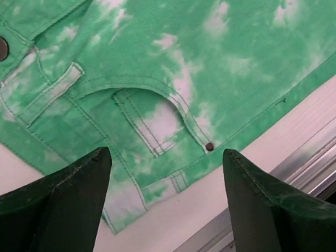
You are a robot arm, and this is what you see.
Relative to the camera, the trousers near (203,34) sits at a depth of 214 millimetres.
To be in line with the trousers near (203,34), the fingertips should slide 25 millimetres to the right.
